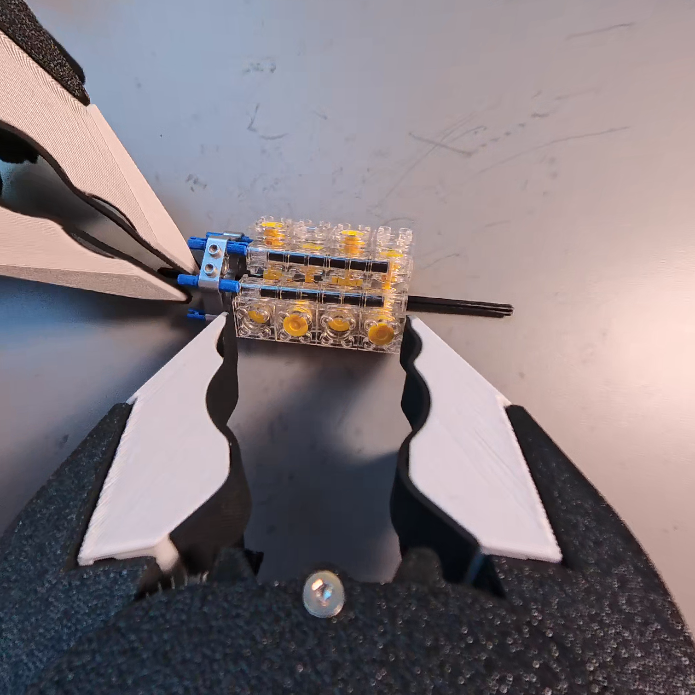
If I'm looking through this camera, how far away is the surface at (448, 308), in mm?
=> Estimated at 161 mm.
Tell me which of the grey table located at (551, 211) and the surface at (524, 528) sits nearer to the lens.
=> The surface at (524, 528), by the look of it.
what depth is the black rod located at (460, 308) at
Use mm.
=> It's 160 mm away.
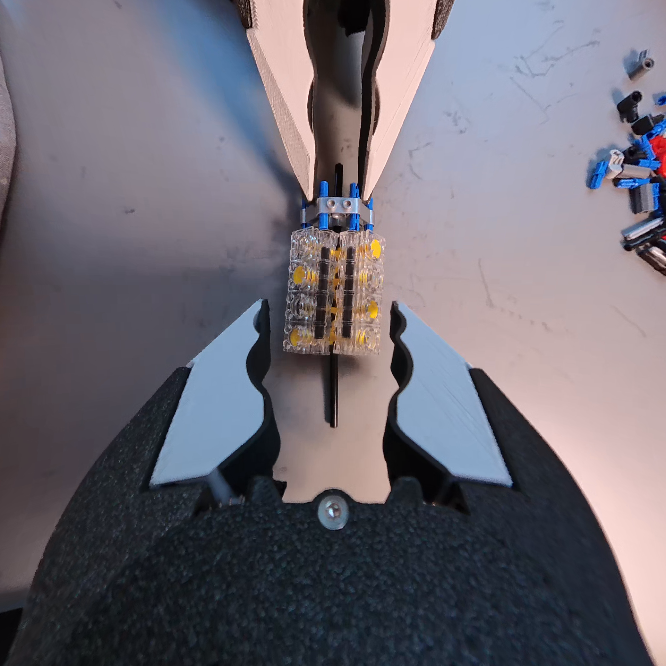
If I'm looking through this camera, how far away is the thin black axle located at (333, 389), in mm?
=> Estimated at 162 mm.
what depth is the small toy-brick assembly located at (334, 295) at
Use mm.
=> It's 147 mm away.
